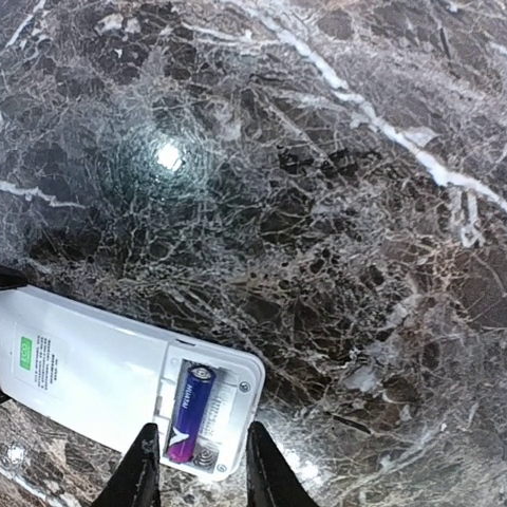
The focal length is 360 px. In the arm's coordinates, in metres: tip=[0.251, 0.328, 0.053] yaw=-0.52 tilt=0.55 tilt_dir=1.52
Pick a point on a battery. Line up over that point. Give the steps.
Battery: at (201, 377)
Going straight down, the gripper lands at: (226, 400)
Error right in the picture ≈ -0.008 m
Error up in the picture ≈ 0.009 m
Picture right, in the arm's axes = (cos(yaw), sin(yaw)) = (cos(-0.52), sin(-0.52)) = (0.868, -0.497)
Picture up, in the arm's axes = (-sin(yaw), cos(yaw)) = (0.497, 0.868)
Move = error right × picture right + error up × picture up = -0.008 × (0.868, -0.497) + 0.009 × (0.497, 0.868) = (-0.002, 0.012) m
New position = tip + move = (0.251, 0.328) + (-0.002, 0.012) = (0.249, 0.340) m
Length of the move = √((-0.002)² + 0.012²) = 0.012 m
Already lined up (within 0.02 m)? 0.012 < 0.02, so yes
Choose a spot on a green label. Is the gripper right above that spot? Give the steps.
Green label: at (26, 345)
Going straight down, the gripper lands at: (226, 400)
Error right in the picture ≈ -0.088 m
Error up in the picture ≈ 0.014 m
Picture right, in the arm's axes = (cos(yaw), sin(yaw)) = (cos(-0.52), sin(-0.52)) = (0.868, -0.497)
Picture up, in the arm's axes = (-sin(yaw), cos(yaw)) = (0.497, 0.868)
Move = error right × picture right + error up × picture up = -0.088 × (0.868, -0.497) + 0.014 × (0.497, 0.868) = (-0.069, 0.056) m
New position = tip + move = (0.251, 0.328) + (-0.069, 0.056) = (0.182, 0.384) m
Length of the move = √((-0.069)² + 0.056²) = 0.089 m
Lined up (within 0.02 m)? 0.089 ≥ 0.02, so no
